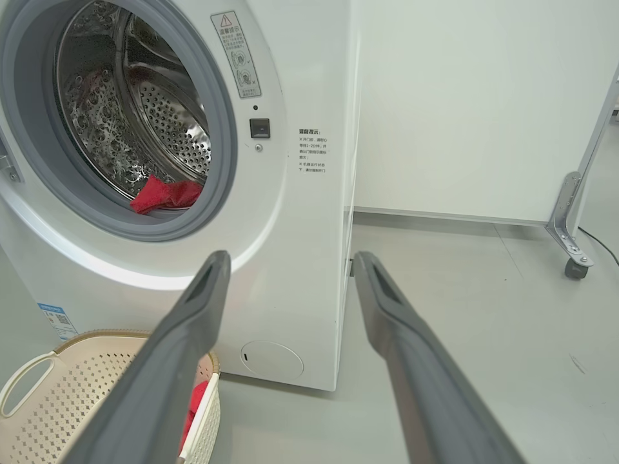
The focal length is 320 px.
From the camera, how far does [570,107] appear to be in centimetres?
79.7

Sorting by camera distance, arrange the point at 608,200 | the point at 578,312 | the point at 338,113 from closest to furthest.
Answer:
the point at 338,113 < the point at 578,312 < the point at 608,200

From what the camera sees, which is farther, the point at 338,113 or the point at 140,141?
the point at 140,141

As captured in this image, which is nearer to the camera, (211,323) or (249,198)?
(211,323)

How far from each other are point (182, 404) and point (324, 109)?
0.30 metres

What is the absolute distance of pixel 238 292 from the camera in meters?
0.44

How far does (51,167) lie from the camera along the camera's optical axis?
42.4 centimetres

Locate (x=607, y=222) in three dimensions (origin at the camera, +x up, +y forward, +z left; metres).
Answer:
(0.029, 1.085, -0.969)

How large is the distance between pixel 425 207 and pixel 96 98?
0.88 metres

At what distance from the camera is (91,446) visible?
0.05 meters

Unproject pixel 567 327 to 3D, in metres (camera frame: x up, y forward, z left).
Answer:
(-0.202, 0.687, -0.546)

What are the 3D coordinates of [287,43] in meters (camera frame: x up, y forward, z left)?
(0.171, 0.297, 0.021)

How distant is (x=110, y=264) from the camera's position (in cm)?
47.0

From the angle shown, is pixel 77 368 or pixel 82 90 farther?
pixel 82 90

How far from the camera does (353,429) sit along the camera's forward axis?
49.1 centimetres

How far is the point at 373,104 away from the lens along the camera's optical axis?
0.86m

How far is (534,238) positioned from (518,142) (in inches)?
13.01

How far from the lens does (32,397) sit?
39.2 centimetres

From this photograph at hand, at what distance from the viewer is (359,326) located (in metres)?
0.69

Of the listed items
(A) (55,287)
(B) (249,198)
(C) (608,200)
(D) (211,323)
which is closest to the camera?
(D) (211,323)

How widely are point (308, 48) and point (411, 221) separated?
89.4cm

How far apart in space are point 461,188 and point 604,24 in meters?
0.44

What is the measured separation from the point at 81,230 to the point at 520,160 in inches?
39.49
